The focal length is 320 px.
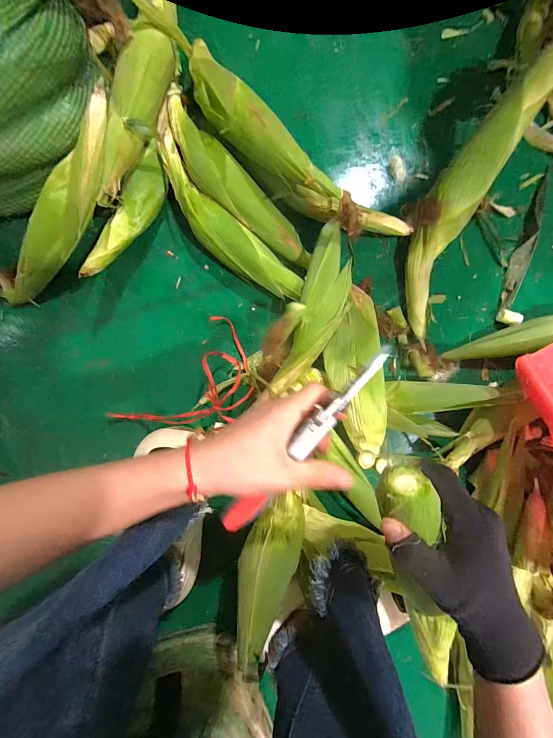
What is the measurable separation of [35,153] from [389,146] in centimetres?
52.3

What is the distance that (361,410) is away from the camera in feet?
1.450

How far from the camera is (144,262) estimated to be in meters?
0.531

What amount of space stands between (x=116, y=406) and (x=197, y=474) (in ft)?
1.176

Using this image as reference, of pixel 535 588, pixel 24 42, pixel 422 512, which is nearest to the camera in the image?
pixel 422 512

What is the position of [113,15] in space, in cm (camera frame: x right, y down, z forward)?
(-21.2, -46.1, 42.2)

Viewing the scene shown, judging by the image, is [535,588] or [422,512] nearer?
[422,512]

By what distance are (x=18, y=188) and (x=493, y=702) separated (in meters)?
0.771

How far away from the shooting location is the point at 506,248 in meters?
0.531

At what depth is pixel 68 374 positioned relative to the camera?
21.04 inches

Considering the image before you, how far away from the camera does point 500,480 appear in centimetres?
45.7

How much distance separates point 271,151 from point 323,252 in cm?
14.7

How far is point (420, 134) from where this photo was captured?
0.547 m

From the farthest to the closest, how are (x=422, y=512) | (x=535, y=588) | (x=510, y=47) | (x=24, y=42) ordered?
(x=510, y=47), (x=535, y=588), (x=24, y=42), (x=422, y=512)

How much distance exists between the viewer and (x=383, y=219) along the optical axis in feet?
1.597

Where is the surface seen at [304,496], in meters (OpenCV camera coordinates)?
(0.040, 0.177, 0.451)

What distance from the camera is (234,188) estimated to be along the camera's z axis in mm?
470

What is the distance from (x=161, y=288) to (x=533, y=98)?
0.577 meters

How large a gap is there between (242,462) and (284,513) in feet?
0.647

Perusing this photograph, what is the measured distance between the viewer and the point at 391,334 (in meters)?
0.521

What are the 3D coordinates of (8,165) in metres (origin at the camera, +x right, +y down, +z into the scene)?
(-0.331, -0.252, 0.400)

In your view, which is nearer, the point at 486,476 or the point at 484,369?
the point at 486,476

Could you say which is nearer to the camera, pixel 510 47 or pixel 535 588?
pixel 535 588
